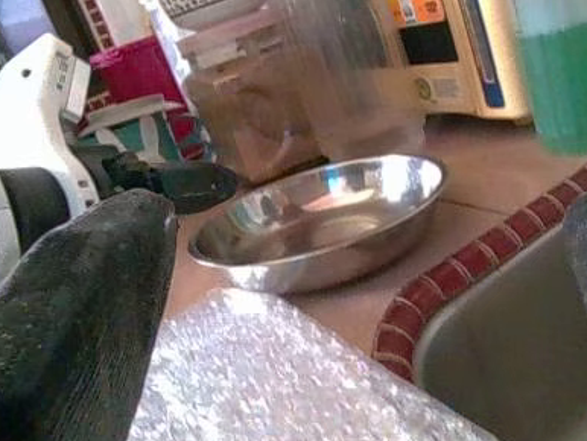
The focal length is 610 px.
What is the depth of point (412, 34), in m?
0.478
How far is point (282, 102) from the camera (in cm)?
51.4
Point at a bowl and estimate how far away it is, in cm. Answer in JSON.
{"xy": [318, 228], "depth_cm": 41.8}
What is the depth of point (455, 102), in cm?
47.1
